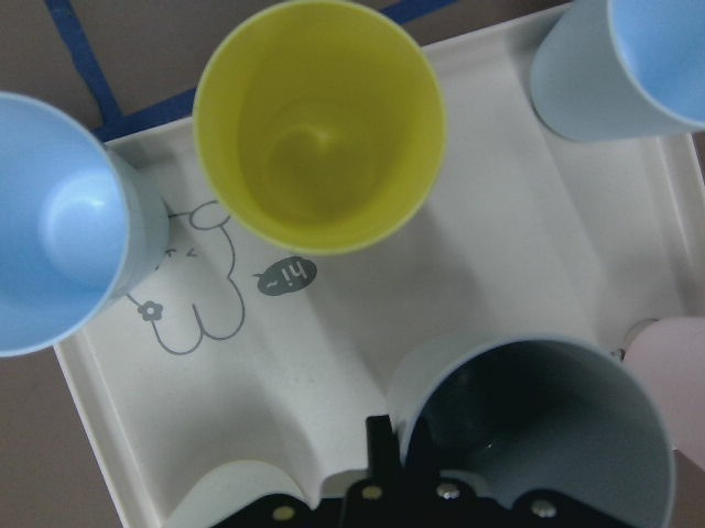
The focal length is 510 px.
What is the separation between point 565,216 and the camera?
0.249 metres

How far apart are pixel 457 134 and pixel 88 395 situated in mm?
207

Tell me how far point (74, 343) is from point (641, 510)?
227 mm

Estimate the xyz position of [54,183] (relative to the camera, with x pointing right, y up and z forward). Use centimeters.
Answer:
(-12.8, 3.5, 21.7)

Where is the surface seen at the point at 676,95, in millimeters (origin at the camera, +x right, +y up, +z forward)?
(134, 71, 212)

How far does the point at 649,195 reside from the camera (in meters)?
0.252

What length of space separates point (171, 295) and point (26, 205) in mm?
69

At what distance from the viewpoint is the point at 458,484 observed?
0.376ft

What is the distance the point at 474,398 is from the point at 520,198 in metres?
0.097

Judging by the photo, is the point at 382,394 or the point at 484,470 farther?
the point at 382,394

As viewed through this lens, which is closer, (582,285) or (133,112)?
(133,112)

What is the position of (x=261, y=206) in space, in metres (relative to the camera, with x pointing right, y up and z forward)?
(-0.037, 0.023, 0.200)

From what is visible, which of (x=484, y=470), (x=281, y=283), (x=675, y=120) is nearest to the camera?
(x=675, y=120)

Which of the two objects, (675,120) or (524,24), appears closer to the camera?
(675,120)

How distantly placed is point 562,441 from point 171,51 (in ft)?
0.746

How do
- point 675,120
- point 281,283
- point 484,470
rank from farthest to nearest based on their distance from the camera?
point 281,283 > point 484,470 > point 675,120

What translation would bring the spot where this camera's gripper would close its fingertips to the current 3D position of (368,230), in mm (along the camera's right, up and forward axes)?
(-8, 70, 14)

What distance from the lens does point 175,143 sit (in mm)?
228

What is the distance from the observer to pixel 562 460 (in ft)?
0.590

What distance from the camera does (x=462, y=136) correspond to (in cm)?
24.1

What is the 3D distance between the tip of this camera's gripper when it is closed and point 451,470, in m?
0.074

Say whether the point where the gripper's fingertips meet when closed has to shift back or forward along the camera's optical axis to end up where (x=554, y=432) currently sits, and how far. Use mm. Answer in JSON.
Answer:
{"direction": "forward", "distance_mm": 29}

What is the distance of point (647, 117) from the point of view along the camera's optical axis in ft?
0.562

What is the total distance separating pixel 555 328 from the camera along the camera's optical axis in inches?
9.93

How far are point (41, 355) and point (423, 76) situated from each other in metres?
0.204

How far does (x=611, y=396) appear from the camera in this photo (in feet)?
0.517

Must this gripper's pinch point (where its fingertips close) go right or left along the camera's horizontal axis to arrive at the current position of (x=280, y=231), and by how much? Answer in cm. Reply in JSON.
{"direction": "left", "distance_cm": 3.8}
